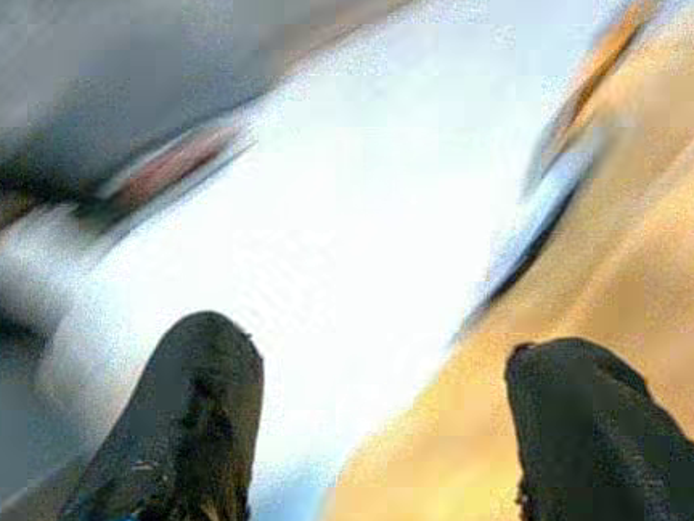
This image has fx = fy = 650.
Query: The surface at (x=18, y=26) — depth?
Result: 87.0 centimetres
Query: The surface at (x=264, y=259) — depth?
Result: 49.8 centimetres
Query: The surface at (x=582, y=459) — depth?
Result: 7.5 centimetres
